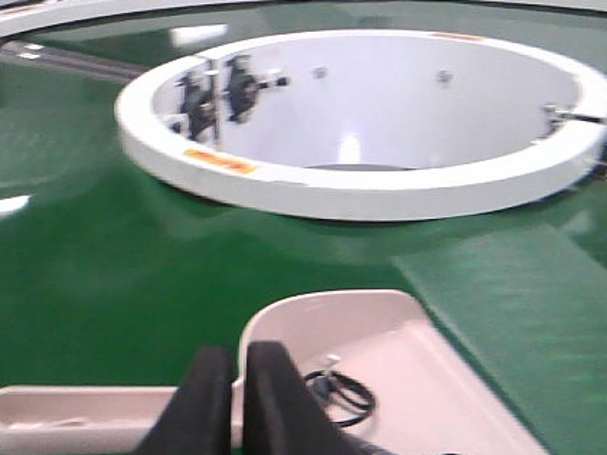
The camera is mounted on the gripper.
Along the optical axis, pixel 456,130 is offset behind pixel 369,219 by 19.6 inches.
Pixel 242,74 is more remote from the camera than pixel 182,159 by 15.3 inches.
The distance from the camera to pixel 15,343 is 18.9 inches.
